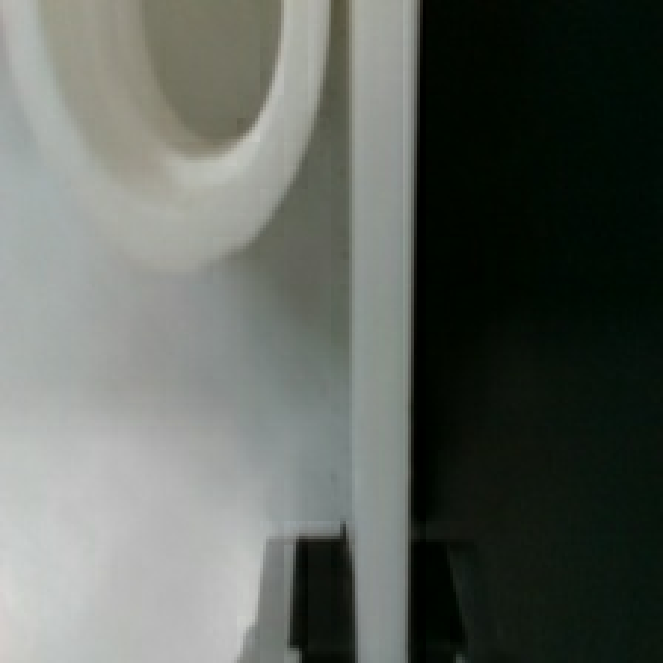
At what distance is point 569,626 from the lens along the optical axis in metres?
0.102

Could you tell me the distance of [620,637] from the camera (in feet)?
0.338
